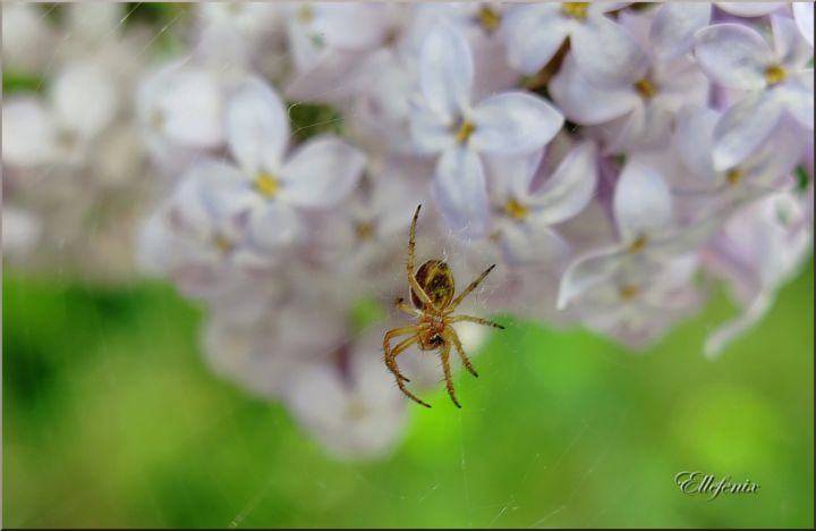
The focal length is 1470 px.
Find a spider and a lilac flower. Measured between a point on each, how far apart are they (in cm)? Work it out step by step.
Spider: pixel (431, 318), depth ≈ 11.7 cm
Lilac flower: pixel (470, 128), depth ≈ 12.3 cm
Offset across the image ≈ 1.6 cm
Depth offset = 12.3 - 11.7 = 0.6 cm
Distance = √(offset across the image² + depth offset²) = √(1.6² + 0.6²) = 1.7 cm
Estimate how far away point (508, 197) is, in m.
0.12
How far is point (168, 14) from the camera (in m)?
0.16
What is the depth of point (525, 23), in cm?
12.5
